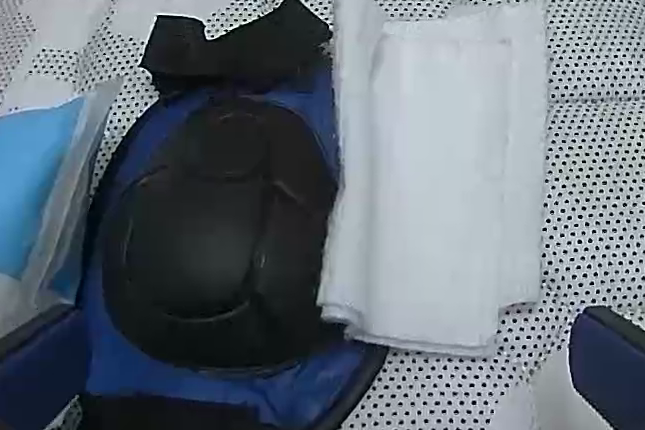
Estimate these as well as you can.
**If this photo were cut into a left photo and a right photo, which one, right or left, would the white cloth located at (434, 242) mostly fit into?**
right

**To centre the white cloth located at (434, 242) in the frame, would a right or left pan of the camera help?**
right

